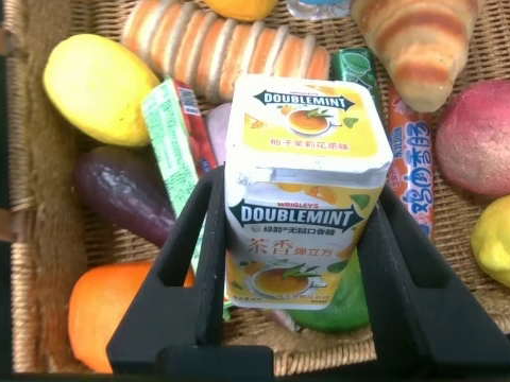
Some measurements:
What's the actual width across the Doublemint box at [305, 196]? Around 4.6 cm across.
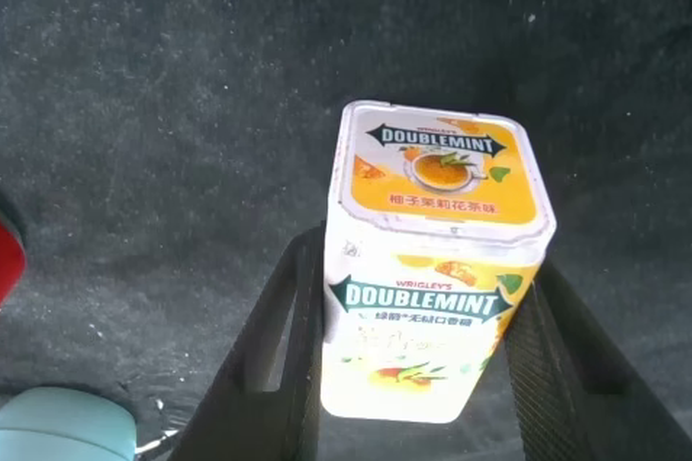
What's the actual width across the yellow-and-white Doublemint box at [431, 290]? Around 4.5 cm across.
